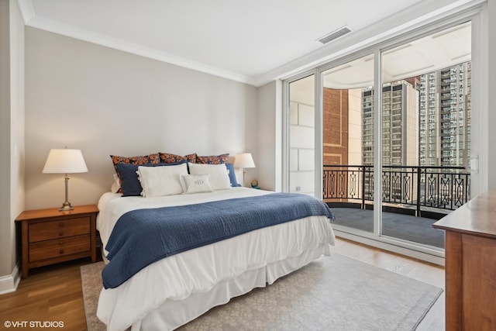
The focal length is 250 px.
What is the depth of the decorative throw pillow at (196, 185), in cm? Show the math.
Edge pixels: (181, 184), (209, 182)
True span ≈ 34.9 cm
Span in the image = √((209 - 181)² + (184 - 182)²) = 28 px
Depth = focal length × true span / span in the image = 250 × 34.9 / 28 = 311.6 cm
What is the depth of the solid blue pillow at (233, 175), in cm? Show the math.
Edge pixels: (227, 163), (236, 186)
True span ≈ 38.6 cm
Span in the image = √((236 - 227)² + (186 - 163)²) = 25 px
Depth = focal length × true span / span in the image = 250 × 38.6 / 25 = 386.0 cm
